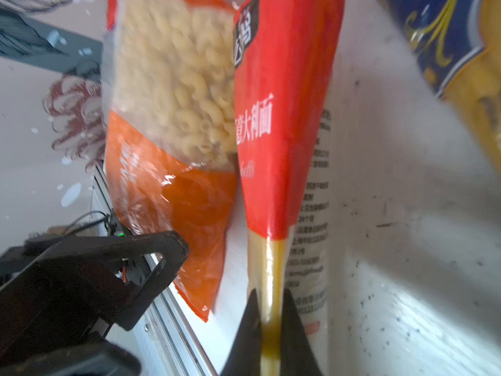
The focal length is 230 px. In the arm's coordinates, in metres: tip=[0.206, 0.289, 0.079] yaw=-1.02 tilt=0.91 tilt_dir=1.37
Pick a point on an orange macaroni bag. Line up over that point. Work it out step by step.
Orange macaroni bag: pixel (171, 135)
Spot straight below the gripper: (339, 264)
Gap right in the image ≈ -0.106 m
Gap up in the image ≈ 0.083 m
Image right, in the arm's axes = (cos(yaw), sin(yaw)) = (cos(-1.02), sin(-1.02)) = (0.523, -0.852)
Image up, in the arm's axes = (-sin(yaw), cos(yaw)) = (0.852, 0.523)
Move = gap right × image right + gap up × image up = -0.106 × (0.523, -0.852) + 0.083 × (0.852, 0.523) = (0.015, 0.134) m
New position = tip + move = (0.206, 0.289) + (0.015, 0.134) = (0.221, 0.423) m
Distance to move = √(0.015² + 0.134²) = 0.135 m
Lined up already (within 0.02 m)? 0.135 ≥ 0.02, so no
